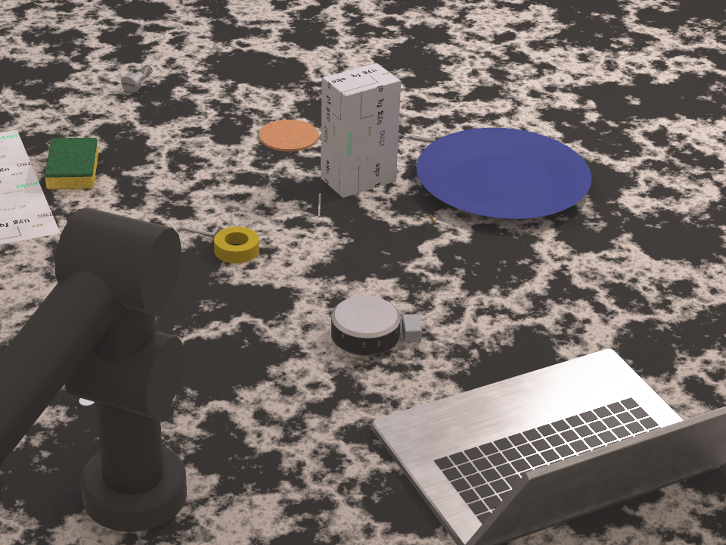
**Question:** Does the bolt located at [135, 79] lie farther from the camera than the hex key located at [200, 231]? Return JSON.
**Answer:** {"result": true}

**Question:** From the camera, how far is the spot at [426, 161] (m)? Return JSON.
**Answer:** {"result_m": 2.15}

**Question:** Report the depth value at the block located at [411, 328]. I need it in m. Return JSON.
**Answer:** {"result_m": 1.83}

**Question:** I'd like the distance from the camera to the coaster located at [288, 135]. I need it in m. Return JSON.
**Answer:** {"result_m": 2.23}

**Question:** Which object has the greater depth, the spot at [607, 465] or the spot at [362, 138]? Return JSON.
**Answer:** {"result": "spot at [362, 138]"}

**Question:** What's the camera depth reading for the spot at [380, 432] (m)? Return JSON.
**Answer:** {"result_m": 1.68}

